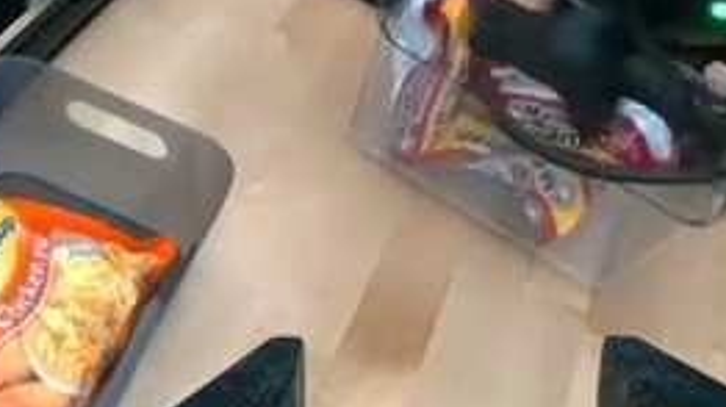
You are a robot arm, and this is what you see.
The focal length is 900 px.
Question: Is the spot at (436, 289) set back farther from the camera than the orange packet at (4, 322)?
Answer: Yes

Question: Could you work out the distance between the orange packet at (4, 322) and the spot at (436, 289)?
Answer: It comes to 10.3 in.

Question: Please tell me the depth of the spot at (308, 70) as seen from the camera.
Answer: The depth is 25.5 in.

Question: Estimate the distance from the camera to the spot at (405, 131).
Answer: It's about 23.1 in away.

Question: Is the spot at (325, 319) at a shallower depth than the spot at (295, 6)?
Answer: Yes

